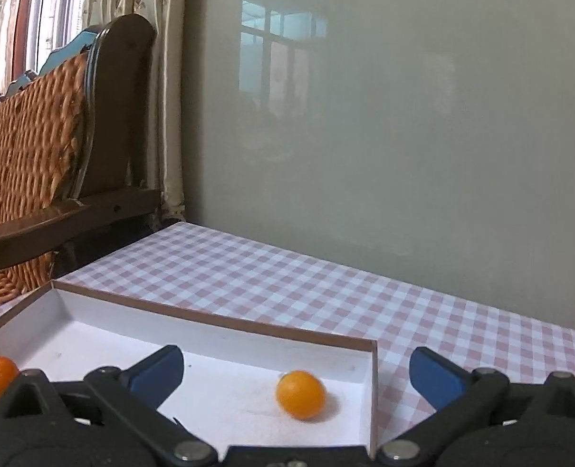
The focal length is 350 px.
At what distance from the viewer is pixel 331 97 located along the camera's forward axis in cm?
46.9

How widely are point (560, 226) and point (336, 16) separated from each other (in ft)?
1.329

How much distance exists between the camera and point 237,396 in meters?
0.246

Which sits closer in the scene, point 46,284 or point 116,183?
point 46,284

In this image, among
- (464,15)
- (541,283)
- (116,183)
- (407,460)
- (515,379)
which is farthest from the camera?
(116,183)

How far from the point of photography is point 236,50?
0.532 metres

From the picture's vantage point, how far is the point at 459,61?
14.24 inches

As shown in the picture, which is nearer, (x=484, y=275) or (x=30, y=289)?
(x=484, y=275)

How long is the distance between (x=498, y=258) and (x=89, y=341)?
47.7 cm

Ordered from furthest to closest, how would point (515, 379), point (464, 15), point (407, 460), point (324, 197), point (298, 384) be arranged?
1. point (324, 197)
2. point (464, 15)
3. point (515, 379)
4. point (298, 384)
5. point (407, 460)

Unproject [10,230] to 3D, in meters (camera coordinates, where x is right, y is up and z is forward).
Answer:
(-0.388, 0.015, 0.385)

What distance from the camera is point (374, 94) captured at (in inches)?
17.16

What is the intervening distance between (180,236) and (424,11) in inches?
19.45

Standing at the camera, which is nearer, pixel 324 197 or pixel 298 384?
pixel 298 384

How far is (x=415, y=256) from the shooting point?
0.461 meters

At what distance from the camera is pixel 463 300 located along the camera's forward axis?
0.391 metres

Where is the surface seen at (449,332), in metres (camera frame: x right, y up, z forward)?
(0.170, -0.101, 0.332)

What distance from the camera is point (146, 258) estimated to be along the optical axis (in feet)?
1.578

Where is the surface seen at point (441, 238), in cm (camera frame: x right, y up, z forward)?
(20.1, -0.4, 43.4)

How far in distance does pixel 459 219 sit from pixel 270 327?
0.290m

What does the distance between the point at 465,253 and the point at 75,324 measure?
1.541ft

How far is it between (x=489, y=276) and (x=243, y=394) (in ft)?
1.128

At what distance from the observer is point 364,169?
47.2cm
